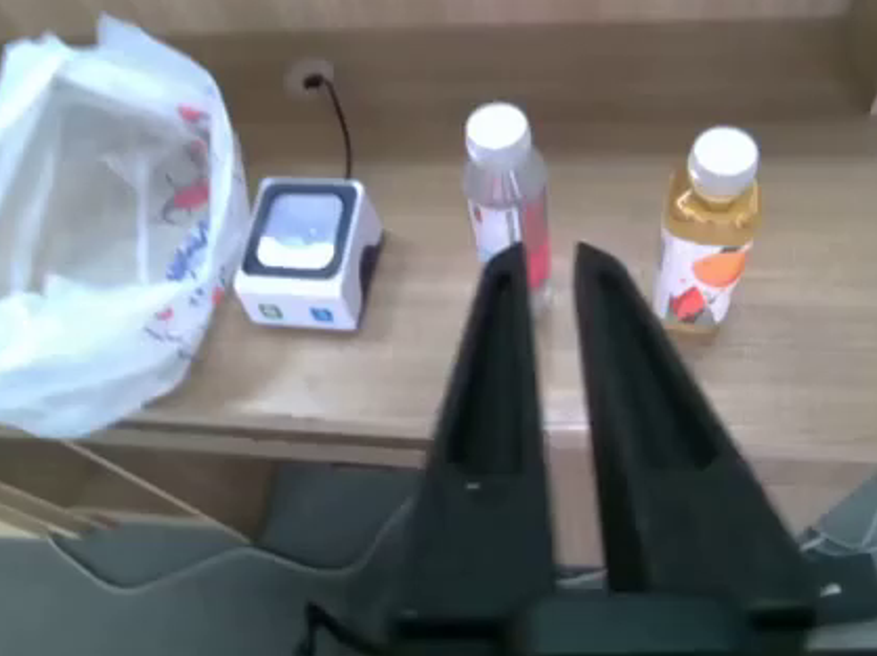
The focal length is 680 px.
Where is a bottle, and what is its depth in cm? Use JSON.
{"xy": [710, 223], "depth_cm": 42.5}
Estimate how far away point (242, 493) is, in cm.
118.7
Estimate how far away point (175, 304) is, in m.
0.524
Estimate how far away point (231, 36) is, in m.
0.703
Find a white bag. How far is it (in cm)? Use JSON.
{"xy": [61, 307], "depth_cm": 50.8}
